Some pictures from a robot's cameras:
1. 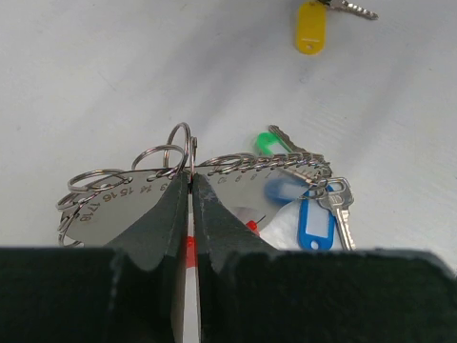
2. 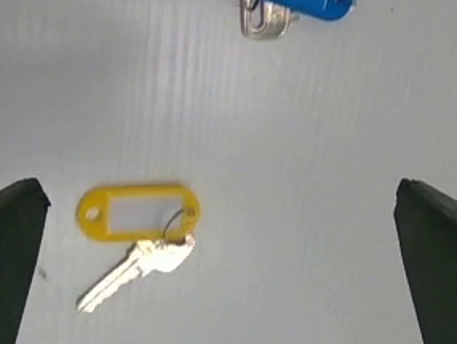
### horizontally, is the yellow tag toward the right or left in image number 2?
Left.

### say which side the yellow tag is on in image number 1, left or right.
Right.

